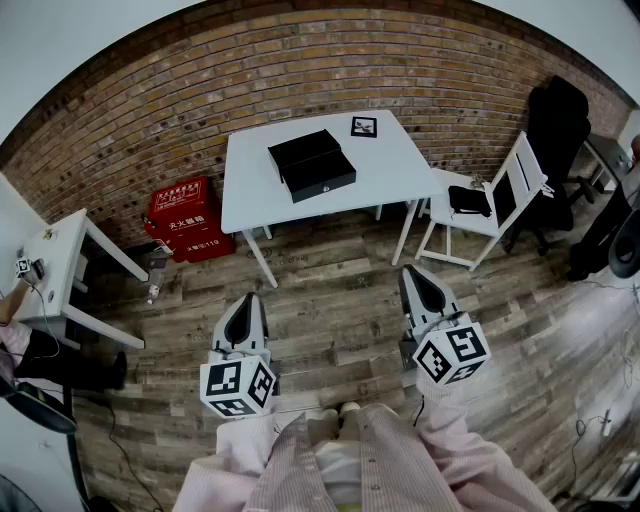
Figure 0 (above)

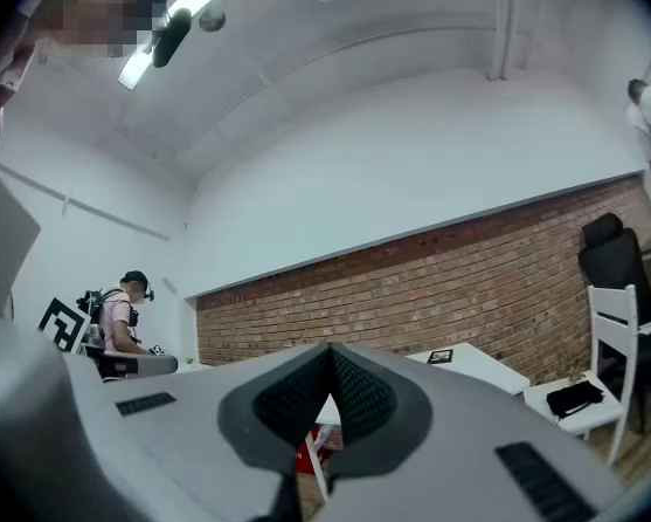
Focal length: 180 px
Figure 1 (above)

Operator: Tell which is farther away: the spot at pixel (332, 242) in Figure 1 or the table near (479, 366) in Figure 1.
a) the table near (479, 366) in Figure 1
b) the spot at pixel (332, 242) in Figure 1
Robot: b) the spot at pixel (332, 242) in Figure 1
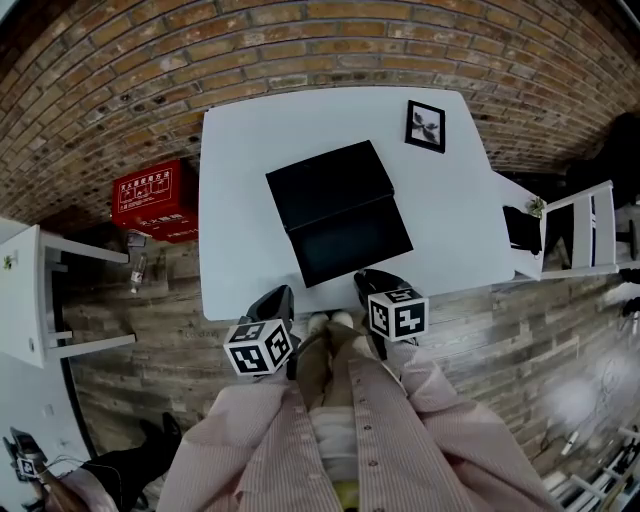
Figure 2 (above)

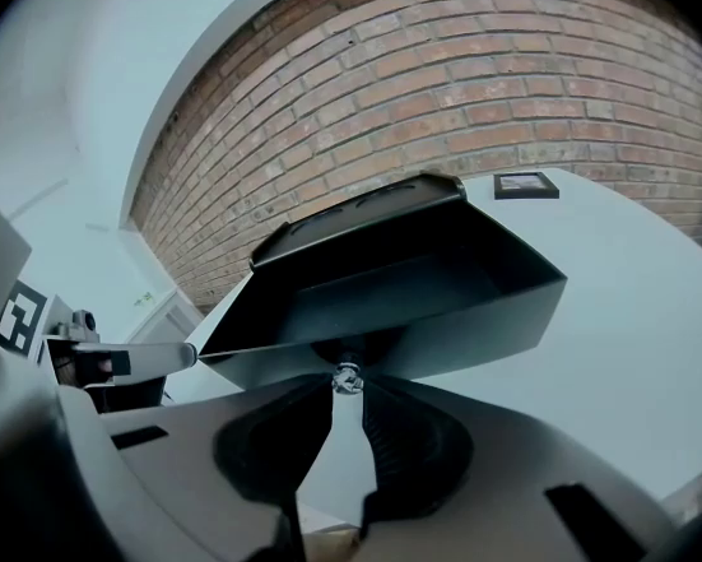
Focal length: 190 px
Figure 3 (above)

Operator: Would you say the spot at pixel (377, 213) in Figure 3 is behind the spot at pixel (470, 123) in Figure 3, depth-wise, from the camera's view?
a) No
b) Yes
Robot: a) No
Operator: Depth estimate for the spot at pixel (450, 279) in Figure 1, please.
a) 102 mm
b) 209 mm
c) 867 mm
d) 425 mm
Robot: c) 867 mm
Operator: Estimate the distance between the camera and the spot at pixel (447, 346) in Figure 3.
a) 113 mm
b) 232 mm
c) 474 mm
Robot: a) 113 mm
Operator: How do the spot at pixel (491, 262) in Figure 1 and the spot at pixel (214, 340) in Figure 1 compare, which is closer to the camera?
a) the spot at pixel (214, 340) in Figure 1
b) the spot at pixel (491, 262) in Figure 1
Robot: b) the spot at pixel (491, 262) in Figure 1
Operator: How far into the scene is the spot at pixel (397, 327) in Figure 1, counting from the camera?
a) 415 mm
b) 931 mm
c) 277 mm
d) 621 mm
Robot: b) 931 mm
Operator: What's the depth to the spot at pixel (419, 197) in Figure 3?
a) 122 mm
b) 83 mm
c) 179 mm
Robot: c) 179 mm
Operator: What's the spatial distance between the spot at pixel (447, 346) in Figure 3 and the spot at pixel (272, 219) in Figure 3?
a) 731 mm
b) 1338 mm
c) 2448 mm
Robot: a) 731 mm
